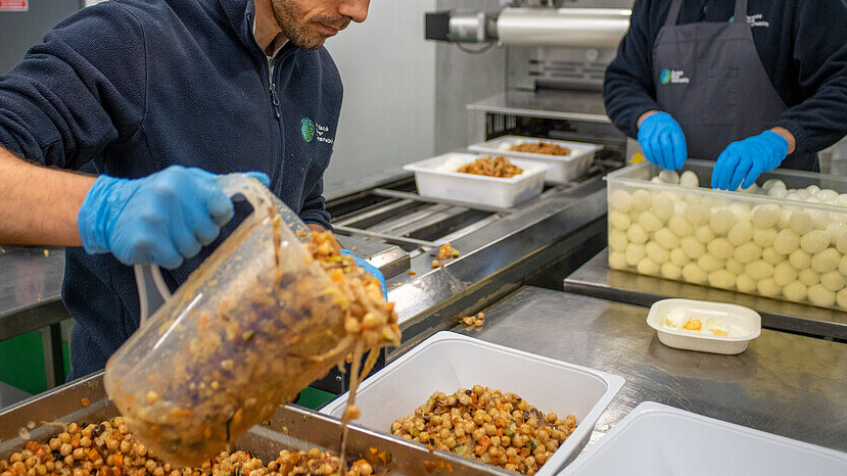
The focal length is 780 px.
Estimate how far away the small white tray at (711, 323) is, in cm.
167.3
